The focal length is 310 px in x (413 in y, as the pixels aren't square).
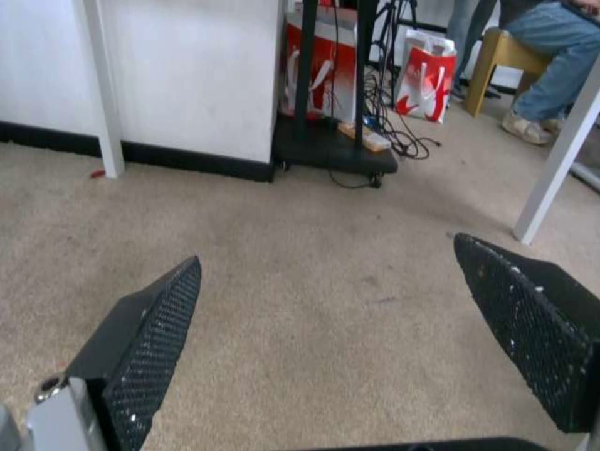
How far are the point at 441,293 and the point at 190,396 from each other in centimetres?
55.3

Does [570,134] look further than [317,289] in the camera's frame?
Yes

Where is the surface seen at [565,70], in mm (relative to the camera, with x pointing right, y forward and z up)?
(1411, 1608, 616)

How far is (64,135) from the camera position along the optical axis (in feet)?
2.87

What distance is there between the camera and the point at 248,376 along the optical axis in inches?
19.01

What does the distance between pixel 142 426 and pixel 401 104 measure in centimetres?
183.4

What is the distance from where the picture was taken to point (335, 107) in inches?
42.13

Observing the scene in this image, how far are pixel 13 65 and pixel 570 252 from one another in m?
1.63

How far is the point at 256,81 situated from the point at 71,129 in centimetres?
55.0

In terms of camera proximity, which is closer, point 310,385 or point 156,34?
point 310,385

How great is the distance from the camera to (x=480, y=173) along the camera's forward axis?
1284mm

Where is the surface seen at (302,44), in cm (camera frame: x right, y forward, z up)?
(0.8, 89.8, 39.7)

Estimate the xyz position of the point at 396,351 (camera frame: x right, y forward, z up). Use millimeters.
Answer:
(179, 561, -175)

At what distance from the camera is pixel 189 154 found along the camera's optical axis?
0.90 m

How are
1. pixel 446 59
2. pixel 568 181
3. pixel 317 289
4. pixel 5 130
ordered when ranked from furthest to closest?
pixel 446 59 > pixel 568 181 > pixel 5 130 > pixel 317 289

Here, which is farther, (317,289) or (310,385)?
(317,289)

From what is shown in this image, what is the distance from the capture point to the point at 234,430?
0.42m

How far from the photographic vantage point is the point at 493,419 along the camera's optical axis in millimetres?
482

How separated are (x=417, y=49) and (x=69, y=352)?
1712mm

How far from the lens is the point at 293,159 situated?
38.73 inches

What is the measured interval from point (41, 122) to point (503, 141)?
6.701 feet

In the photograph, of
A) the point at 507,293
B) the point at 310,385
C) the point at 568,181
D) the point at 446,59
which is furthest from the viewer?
the point at 446,59

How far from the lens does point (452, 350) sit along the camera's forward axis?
22.94 inches
